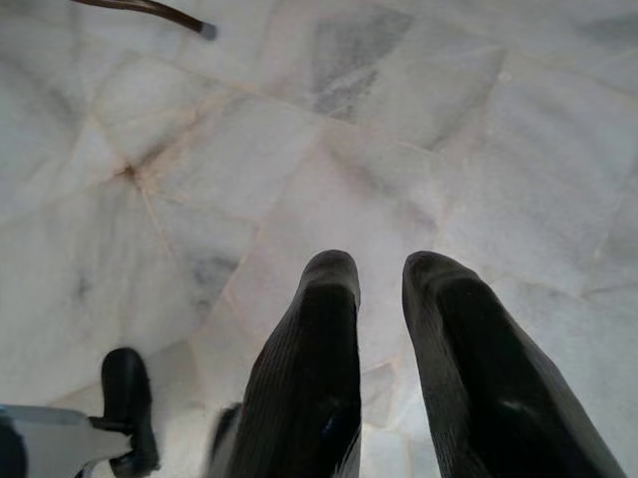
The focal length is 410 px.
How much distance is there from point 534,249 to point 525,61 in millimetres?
379

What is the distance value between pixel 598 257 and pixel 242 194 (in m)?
0.61

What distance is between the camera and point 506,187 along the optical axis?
27.77 inches

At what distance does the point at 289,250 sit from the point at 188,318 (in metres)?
0.20

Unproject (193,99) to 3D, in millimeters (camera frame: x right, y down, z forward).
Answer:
(-235, -263, 762)

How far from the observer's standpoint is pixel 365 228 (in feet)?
2.29

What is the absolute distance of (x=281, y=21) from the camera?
2.580ft

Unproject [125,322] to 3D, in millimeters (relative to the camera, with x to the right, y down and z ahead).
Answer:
(-325, 140, 682)

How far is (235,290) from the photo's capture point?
685 mm

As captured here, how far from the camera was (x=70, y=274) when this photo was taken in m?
0.70

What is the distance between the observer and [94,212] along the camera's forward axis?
72.2cm

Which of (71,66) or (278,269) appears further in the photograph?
(71,66)

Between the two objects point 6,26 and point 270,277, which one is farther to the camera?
point 6,26

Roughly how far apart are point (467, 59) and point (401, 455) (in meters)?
0.71

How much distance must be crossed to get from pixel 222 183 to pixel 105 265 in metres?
0.25

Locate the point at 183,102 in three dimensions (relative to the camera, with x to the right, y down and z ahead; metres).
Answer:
(-0.255, -0.258, 0.763)

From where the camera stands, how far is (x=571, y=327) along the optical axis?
2.161 feet

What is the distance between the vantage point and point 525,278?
0.68 m

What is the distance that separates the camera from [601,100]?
77.7 cm

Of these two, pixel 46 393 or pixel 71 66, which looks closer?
pixel 46 393

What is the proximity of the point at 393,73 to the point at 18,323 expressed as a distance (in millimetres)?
794
